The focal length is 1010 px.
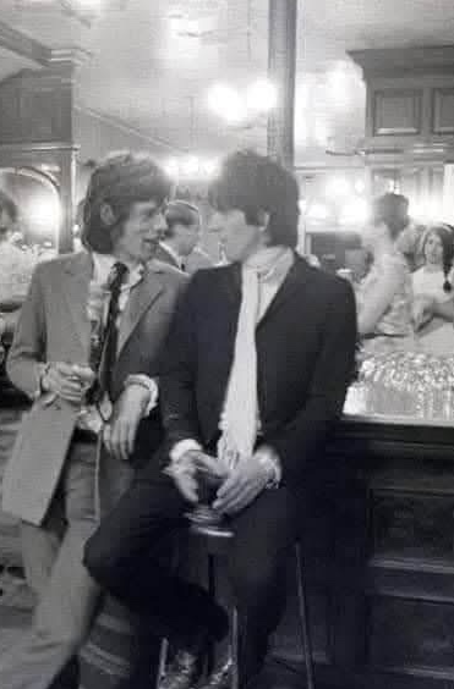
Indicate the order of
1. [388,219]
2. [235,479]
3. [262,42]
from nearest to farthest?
[235,479] < [388,219] < [262,42]

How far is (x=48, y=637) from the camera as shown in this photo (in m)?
2.71

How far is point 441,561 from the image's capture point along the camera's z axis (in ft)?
9.94

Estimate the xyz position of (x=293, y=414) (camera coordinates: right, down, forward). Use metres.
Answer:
(0.18, 0.19, 2.78)

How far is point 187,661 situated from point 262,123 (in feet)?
29.6

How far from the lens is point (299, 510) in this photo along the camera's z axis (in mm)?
2695

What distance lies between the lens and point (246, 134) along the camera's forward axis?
17.3 m

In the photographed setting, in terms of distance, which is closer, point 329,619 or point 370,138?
point 329,619

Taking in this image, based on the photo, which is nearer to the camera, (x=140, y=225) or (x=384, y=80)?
(x=140, y=225)

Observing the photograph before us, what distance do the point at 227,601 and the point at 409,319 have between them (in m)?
1.92

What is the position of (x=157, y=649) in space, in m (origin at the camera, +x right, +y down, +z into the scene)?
(-0.23, 0.99, 3.23)

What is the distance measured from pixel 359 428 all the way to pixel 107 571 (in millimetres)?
863

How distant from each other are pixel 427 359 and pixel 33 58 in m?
8.22

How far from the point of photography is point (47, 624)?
8.93 feet

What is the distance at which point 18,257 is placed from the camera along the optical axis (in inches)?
406

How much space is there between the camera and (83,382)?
2.74m

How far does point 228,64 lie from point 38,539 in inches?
375

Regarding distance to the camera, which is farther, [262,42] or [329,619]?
[262,42]

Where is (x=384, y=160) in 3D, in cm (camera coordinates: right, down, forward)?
(163, -190, 1049)

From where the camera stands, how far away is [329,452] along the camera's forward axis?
3.04m

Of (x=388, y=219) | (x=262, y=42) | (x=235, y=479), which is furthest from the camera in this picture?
(x=262, y=42)

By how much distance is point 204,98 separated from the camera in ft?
46.1

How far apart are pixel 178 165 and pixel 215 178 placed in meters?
15.3
